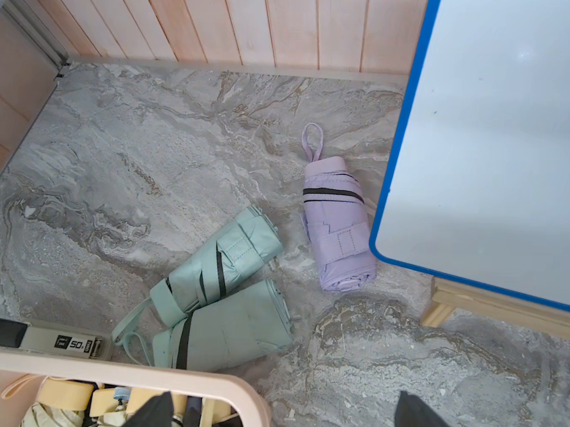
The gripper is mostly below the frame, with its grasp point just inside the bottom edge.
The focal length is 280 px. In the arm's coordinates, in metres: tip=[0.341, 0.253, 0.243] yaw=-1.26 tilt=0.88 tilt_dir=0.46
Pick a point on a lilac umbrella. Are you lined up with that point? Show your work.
Lilac umbrella: pixel (335, 227)
Where the gripper would land if lowered vertically: (325, 388)
Offset right in the image ≈ 0.020 m
Offset up in the image ≈ 0.158 m
Image right, in the arm's axes = (cos(yaw), sin(yaw)) = (cos(-1.26), sin(-1.26)) = (0.306, -0.952)
Image up, in the arm's axes = (-sin(yaw), cos(yaw)) = (0.952, 0.306)
Move = offset right × image right + offset up × image up = 0.020 × (0.306, -0.952) + 0.158 × (0.952, 0.306) = (0.157, 0.029) m
Target = tip + move = (0.341, 0.253) + (0.157, 0.029) = (0.498, 0.282) m
Distance to move = √(0.157² + 0.029²) = 0.160 m
Lined up (within 0.02 m)? 0.160 ≥ 0.02, so no
